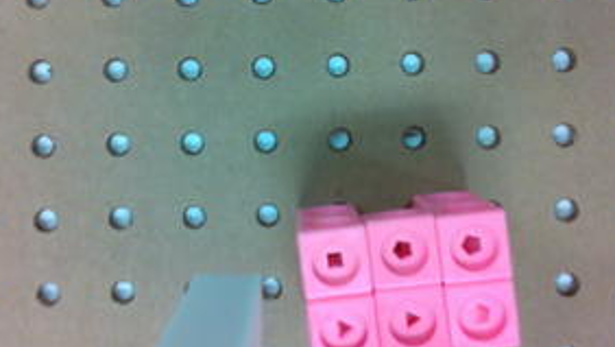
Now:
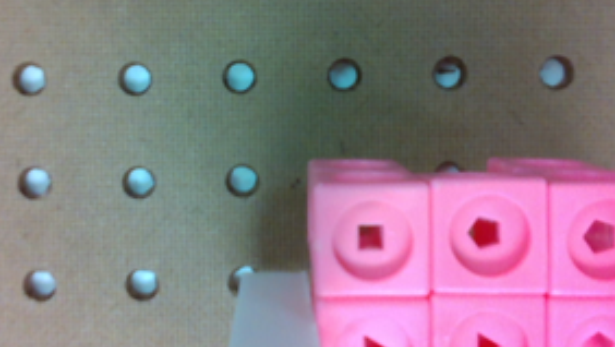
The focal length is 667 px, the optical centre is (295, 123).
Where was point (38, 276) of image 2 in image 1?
[121, 285]
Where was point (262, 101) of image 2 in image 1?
[282, 158]
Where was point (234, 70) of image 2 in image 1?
[262, 136]
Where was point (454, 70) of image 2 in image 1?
[417, 135]
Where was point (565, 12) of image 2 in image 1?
[494, 94]
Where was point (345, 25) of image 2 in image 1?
[340, 104]
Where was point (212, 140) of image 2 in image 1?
[246, 186]
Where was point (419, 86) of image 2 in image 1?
[393, 147]
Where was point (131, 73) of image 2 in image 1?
[189, 138]
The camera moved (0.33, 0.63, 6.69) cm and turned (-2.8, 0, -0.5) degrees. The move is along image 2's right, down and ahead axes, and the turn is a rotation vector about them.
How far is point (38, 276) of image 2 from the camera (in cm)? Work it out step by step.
Same point in image 1: (121, 285)
Lens distortion: small
Without the rotation = (121, 285) rotated by (2.8, 0, 0.5) degrees = (122, 249)
Parallax in x = 122 − 38 = 84 px
Pixels from centre = 122 − 295 = -173 px
Depth = (focal length × move right − pixels from centre × move ahead) / parallax = (667 × 0.33 − (-173) × 6.69) / 84 = (220.11 − (-1157.37)) / 84 = 1377.48 / 84 = 16.4 cm
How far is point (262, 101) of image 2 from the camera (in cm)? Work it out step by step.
Same point in image 1: (282, 158)
Lens distortion: small
Without the rotation = (282, 158) rotated by (2.8, 0, 0.5) degrees = (282, 125)
Parallax in y = 125 − 101 = 24 px
Pixels from centre = 125 − 123 = 2 px
Depth = (focal length × move down − pixels from centre × move ahead) / parallax = (667 × 0.63 − 2 × 6.69) / 24 = (420.21 − 13.38) / 24 = 406.83 / 24 = 17.0 cm
